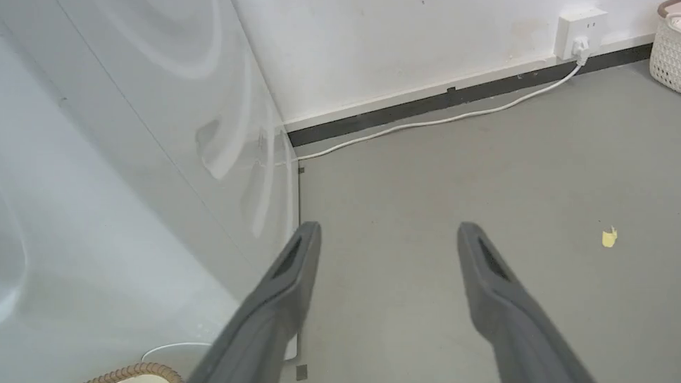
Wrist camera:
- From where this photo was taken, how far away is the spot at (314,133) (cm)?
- It's about 85.1 cm away.
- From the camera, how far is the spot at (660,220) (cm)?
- Close to 48.9 cm.
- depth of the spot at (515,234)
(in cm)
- Roughly 54.5 cm from the viewpoint.
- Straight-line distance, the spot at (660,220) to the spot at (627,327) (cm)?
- That's roughly 21.3 cm.
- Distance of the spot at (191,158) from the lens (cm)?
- Around 33.3 cm.
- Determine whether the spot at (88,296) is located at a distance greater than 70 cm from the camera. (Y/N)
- N
